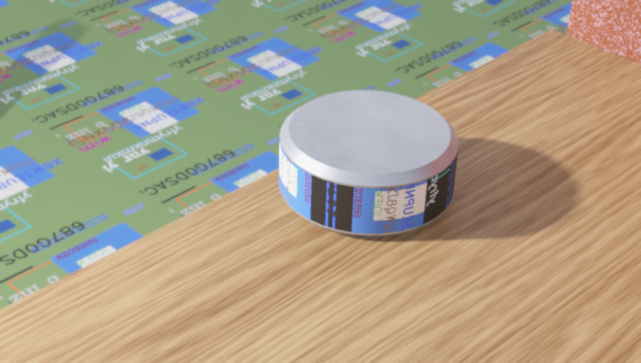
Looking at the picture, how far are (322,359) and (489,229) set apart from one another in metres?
0.121

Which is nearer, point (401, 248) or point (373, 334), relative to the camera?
point (373, 334)

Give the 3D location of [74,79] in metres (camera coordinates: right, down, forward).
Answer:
(-0.462, -0.191, 2.124)

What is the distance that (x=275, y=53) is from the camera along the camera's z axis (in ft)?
7.346

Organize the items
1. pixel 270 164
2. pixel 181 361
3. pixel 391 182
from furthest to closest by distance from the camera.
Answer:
pixel 270 164 → pixel 391 182 → pixel 181 361

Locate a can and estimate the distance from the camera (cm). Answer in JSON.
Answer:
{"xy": [367, 162], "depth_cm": 51.1}

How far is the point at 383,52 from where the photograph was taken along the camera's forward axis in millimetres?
2256

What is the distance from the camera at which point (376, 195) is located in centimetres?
50.5

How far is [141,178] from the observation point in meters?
1.851

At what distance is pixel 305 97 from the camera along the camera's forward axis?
2095 mm

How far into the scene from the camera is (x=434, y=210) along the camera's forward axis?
526 mm

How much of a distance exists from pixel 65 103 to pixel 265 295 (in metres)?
1.632

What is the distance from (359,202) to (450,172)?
0.157ft

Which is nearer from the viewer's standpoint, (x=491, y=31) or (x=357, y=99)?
(x=357, y=99)

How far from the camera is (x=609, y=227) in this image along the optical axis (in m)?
0.536

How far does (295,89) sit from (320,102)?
5.144ft

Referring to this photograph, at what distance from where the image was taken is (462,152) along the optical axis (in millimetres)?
588

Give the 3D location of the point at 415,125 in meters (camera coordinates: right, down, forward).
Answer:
(0.045, -0.027, 0.541)
